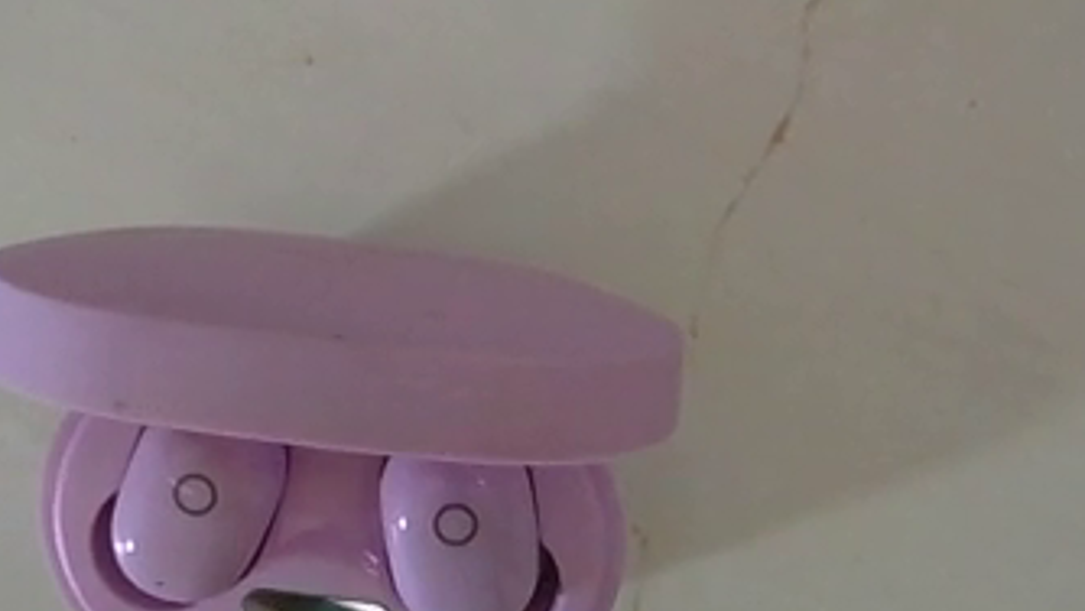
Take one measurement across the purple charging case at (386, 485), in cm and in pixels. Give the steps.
Actual size: about 5.7 cm
Endpoints: (55, 441), (619, 516)
Size in the image = sqrt((619 - 55)^2 + (516 - 441)^2) = 569 px
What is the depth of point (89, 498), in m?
0.13
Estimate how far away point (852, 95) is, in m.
0.14
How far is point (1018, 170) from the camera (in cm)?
13.7
